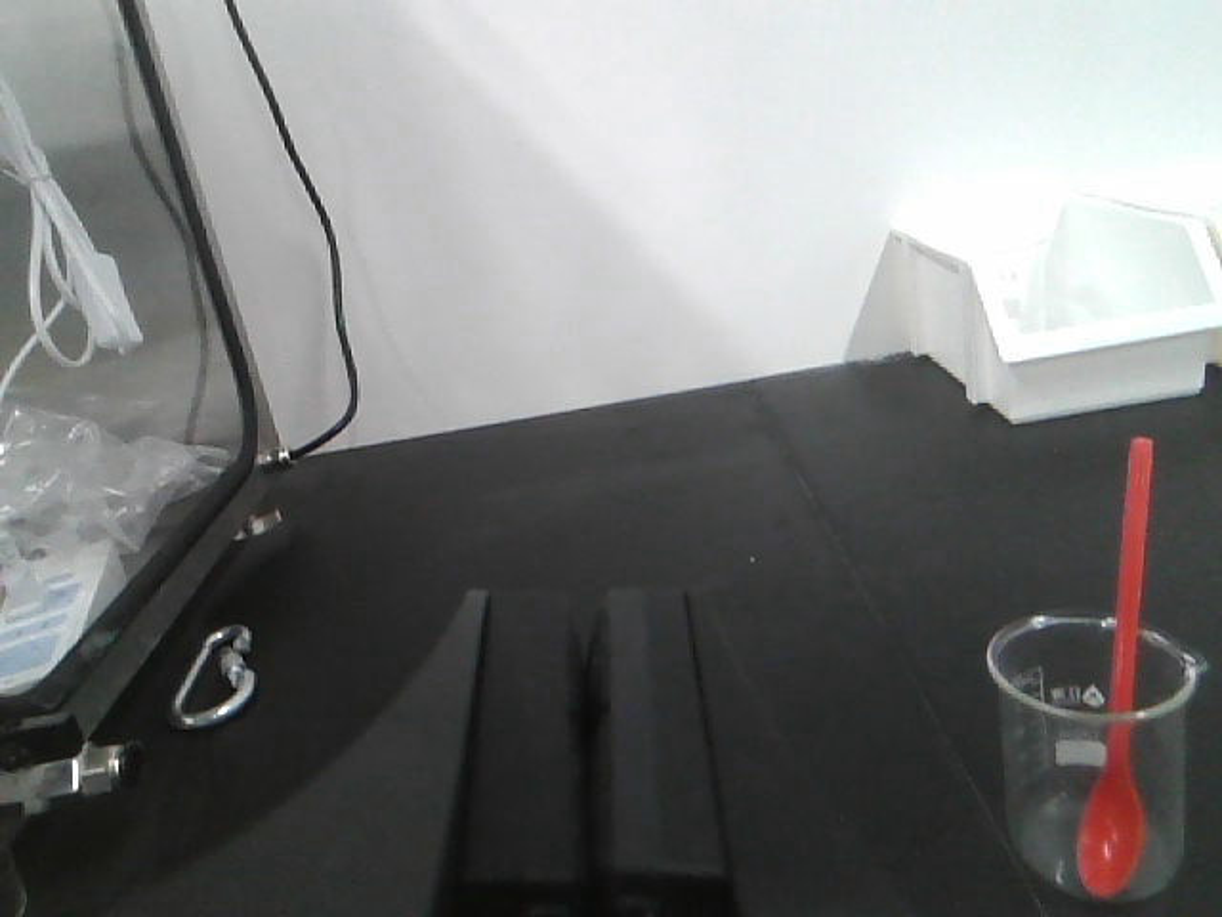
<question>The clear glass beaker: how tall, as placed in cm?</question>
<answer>7.0 cm</answer>
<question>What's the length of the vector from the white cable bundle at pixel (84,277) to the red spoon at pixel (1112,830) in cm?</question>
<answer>56.2 cm</answer>
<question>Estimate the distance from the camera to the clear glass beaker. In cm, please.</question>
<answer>32.3 cm</answer>
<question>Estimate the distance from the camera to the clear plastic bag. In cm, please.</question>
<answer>54.7 cm</answer>
